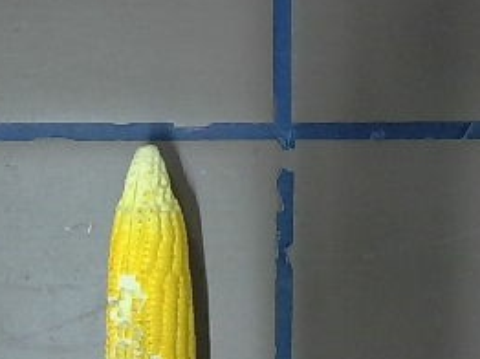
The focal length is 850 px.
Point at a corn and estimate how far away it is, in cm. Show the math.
Location: (149, 282)
Edge pixels: (107, 310), (193, 310)
Apparent size = 193 - 107 = 86 px
Real size: about 4.7 cm
Distance = focal length * real size / apparent size = 850 * 4.7 / 86 = 46.5 cm
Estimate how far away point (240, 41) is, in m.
0.472
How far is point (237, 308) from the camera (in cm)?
49.9
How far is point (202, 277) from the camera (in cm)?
49.6
